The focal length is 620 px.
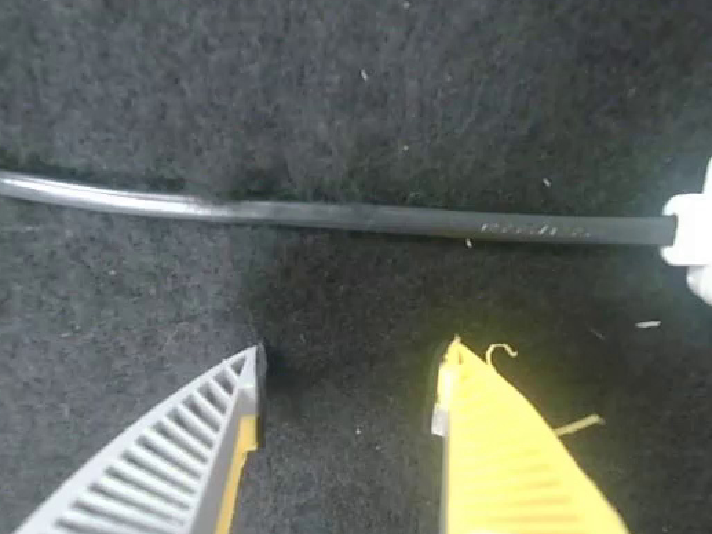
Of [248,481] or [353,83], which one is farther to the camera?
[248,481]

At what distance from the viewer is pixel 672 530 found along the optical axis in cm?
13.7

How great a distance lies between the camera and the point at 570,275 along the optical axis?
119 mm

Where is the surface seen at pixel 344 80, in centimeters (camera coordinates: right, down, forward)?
(-0.2, -3.1, 10.6)

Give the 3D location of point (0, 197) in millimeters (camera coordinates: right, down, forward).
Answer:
(-63, -12, 108)

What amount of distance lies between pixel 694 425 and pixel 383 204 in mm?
79

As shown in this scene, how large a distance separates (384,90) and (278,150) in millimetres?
21

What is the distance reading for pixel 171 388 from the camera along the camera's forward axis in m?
0.12

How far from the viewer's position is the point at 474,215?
0.11 m

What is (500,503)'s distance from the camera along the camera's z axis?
0.279 ft

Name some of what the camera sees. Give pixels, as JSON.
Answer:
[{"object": "black cable", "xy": [288, 212]}]

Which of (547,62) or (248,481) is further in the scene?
(248,481)

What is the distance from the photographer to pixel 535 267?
0.12m

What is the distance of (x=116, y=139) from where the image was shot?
107 millimetres

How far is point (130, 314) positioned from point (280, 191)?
37 millimetres

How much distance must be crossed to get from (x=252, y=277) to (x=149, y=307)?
2.0 cm

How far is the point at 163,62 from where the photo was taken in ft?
0.34
